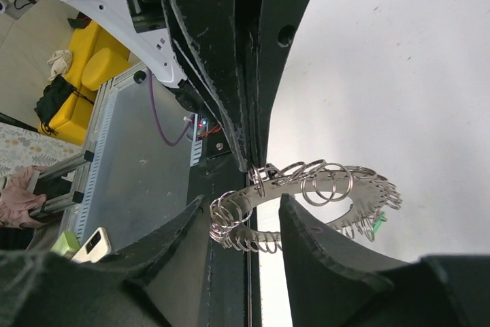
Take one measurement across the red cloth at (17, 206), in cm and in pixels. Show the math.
True size ≈ 16.4 cm
Endpoints: (17, 173), (17, 227)
Size in the image = 227 − 173 = 54 px
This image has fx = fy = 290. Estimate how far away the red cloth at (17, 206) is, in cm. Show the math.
Distance from the camera = focal length × true size ÷ size in the image = 290 × 16.4 ÷ 54 = 88.1 cm
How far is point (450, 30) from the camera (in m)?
0.424
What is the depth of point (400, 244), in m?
0.348
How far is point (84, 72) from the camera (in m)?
2.296
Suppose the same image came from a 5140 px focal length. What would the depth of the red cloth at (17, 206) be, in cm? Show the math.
Distance from the camera = focal length × true size ÷ size in the image = 5140 × 16.4 ÷ 54 = 1561.0 cm
